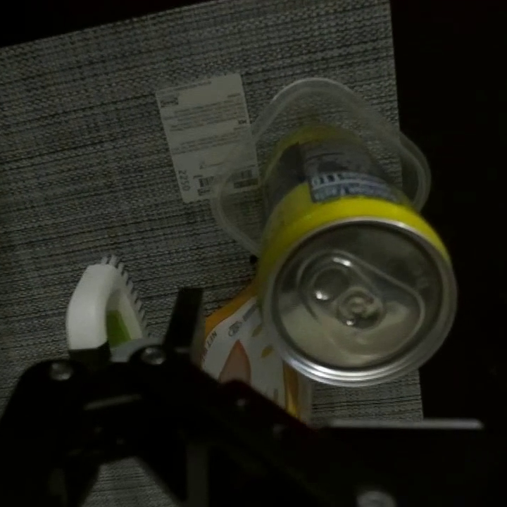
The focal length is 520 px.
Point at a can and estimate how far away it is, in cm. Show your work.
Pixel: (356, 279)
Edges: (263, 322), (410, 206)
Apparent size = sqrt((410 - 263)**2 + (322 - 206)**2) = 187 px
Real size ~ 5.5 cm
Depth = focal length * real size / apparent size = 520 * 5.5 / 187 = 15.3 cm
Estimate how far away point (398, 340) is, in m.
0.156
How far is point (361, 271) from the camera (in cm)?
14.8
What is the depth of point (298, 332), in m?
0.156
